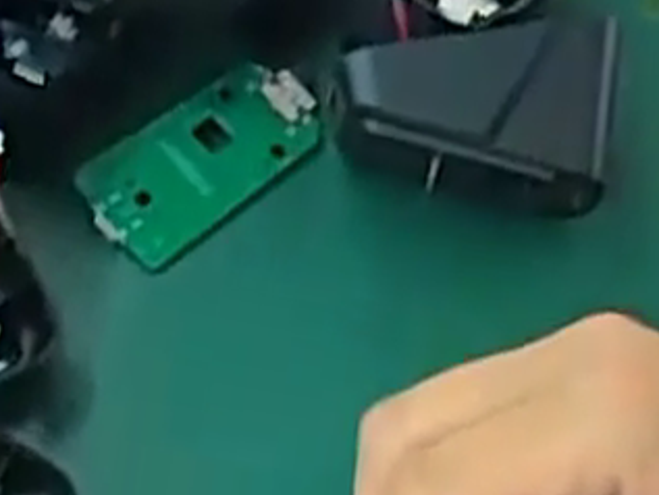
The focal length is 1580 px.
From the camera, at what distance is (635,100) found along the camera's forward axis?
1.430 ft

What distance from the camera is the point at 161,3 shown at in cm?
38.9

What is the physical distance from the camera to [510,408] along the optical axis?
0.311 metres

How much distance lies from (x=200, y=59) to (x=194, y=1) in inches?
0.71

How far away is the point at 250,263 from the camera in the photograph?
1.292ft

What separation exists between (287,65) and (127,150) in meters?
0.050

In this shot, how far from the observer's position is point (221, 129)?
40.3 cm

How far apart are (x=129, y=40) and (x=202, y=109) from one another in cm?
2.6

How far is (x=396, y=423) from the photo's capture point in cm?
32.4

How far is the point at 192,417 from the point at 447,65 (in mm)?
103

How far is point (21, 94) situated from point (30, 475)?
0.098m

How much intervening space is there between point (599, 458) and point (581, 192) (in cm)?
10.1

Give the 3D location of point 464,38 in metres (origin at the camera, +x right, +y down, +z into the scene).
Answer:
(0.031, -0.049, 0.373)

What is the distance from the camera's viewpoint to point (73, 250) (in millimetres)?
384

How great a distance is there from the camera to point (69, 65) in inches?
15.67

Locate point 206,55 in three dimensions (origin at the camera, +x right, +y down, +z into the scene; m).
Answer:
(-0.031, -0.049, 0.403)

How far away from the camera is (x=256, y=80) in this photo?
16.01 inches

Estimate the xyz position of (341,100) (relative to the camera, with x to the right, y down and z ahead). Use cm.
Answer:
(0.3, -3.5, 38.4)
